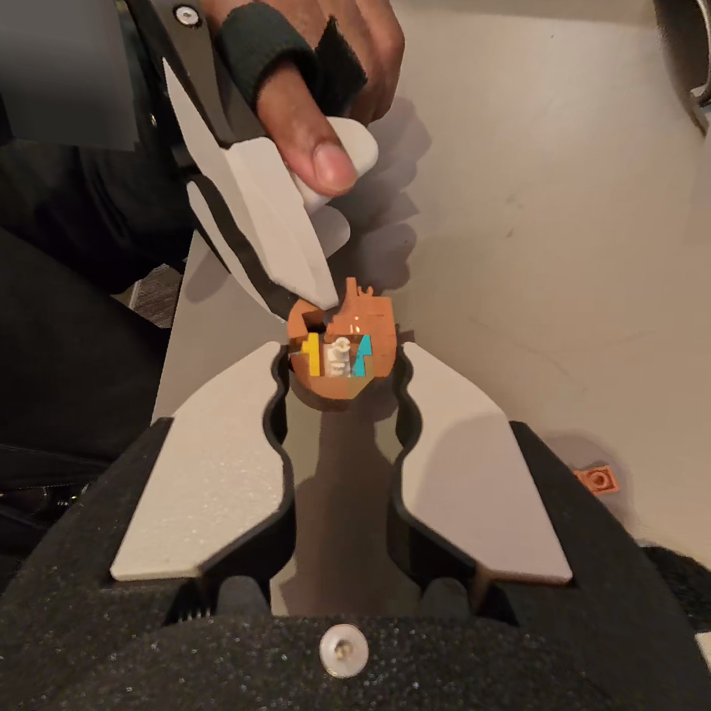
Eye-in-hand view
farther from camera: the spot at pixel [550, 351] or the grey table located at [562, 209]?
the grey table located at [562, 209]

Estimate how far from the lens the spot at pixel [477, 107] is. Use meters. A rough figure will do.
0.23 m

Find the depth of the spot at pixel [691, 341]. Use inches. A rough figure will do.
5 in

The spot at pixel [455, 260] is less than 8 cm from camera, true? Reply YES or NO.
NO

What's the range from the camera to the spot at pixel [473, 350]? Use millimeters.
170 mm

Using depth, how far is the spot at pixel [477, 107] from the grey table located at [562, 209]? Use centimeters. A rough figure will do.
9 cm

